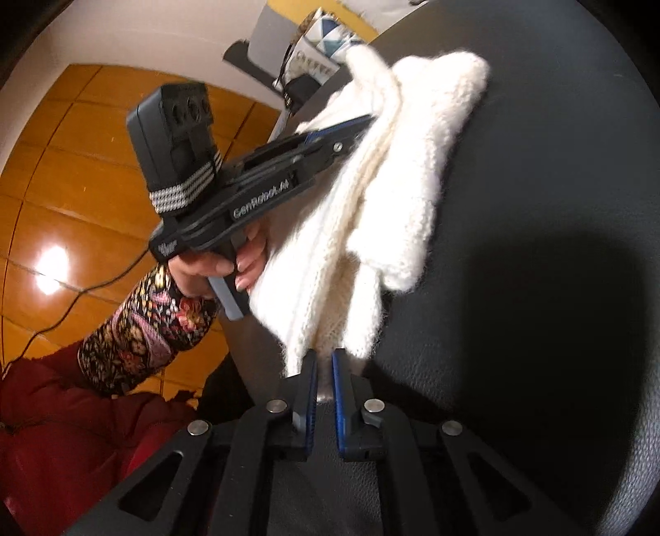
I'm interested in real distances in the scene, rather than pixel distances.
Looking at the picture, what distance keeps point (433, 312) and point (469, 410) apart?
43 millimetres

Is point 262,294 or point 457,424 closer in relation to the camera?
point 457,424

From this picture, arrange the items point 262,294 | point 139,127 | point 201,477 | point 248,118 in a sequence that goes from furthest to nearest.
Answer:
point 248,118
point 262,294
point 139,127
point 201,477

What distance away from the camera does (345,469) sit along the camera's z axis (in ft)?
0.362

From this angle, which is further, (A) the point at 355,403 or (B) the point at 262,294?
(B) the point at 262,294

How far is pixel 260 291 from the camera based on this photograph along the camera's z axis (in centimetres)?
18.7

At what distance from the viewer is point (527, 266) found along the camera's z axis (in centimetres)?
6.6

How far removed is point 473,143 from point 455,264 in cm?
6.4

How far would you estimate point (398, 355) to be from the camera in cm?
11.0

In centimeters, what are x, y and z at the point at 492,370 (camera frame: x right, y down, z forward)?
(5.7, 2.8, 6.9)

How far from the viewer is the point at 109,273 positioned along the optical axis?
104.5cm

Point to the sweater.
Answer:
(413,186)

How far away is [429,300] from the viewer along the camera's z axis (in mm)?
103

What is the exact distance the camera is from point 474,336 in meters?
0.080

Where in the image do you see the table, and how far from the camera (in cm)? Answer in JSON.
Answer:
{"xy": [536, 329], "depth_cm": 5.9}

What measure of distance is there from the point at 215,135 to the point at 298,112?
3.817ft

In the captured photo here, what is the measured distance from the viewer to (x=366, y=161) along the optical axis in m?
0.118

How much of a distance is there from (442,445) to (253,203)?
0.428 ft

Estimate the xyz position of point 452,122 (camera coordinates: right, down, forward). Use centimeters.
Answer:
(6.6, -8.6, 9.8)

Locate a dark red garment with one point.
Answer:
[61, 433]
